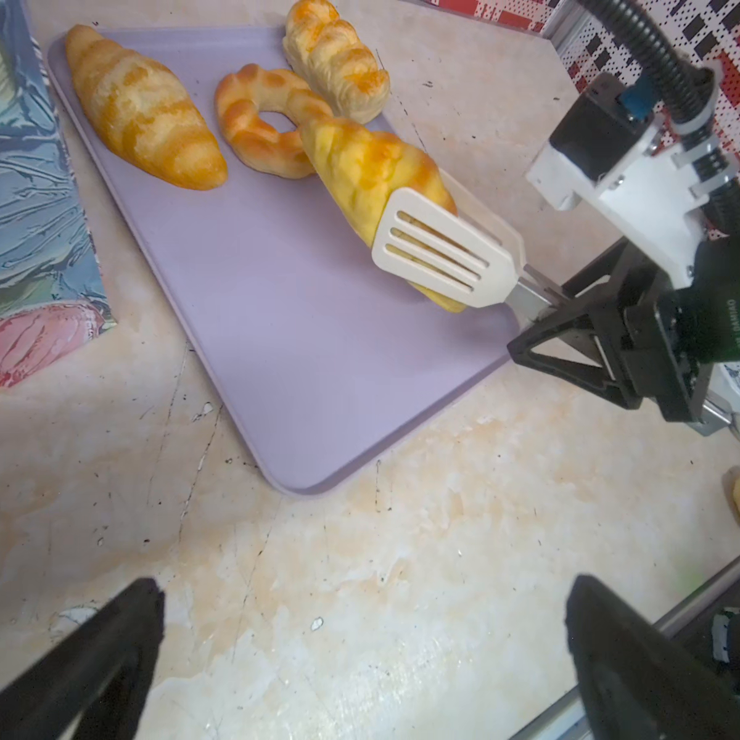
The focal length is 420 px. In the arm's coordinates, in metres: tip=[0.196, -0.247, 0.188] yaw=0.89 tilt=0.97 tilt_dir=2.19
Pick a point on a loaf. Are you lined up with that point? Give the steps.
Loaf: at (147, 121)
Where the gripper would land if it went straight down: (250, 592)
Gap right in the image ≈ -0.105 m
Gap up in the image ≈ 0.270 m
Image right, in the arm's axes = (cos(yaw), sin(yaw)) = (cos(0.89), sin(0.89)) = (0.629, 0.777)
Image up, in the arm's axes = (-sin(yaw), cos(yaw)) = (-0.777, 0.629)
Move = gap right × image right + gap up × image up = -0.105 × (0.629, 0.777) + 0.270 × (-0.777, 0.629) = (-0.276, 0.088) m
New position = tip + move = (0.196, -0.247) + (-0.276, 0.088) = (-0.080, -0.159) m
Length of the move = √((-0.276)² + 0.088²) = 0.290 m
Lined up (within 0.02 m)? 0.290 ≥ 0.02, so no
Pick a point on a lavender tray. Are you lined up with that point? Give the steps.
Lavender tray: at (332, 356)
Where the gripper would land if it went straight down: (250, 592)
Gap right in the image ≈ 0.044 m
Gap up in the image ≈ 0.149 m
Image right, in the arm's axes = (cos(yaw), sin(yaw)) = (cos(0.89), sin(0.89)) = (0.629, 0.777)
Image up, in the arm's axes = (-sin(yaw), cos(yaw)) = (-0.777, 0.629)
Move = gap right × image right + gap up × image up = 0.044 × (0.629, 0.777) + 0.149 × (-0.777, 0.629) = (-0.088, 0.128) m
New position = tip + move = (0.196, -0.247) + (-0.088, 0.128) = (0.108, -0.119) m
Length of the move = √((-0.088)² + 0.128²) = 0.155 m
Lined up (within 0.02 m)? 0.155 ≥ 0.02, so no
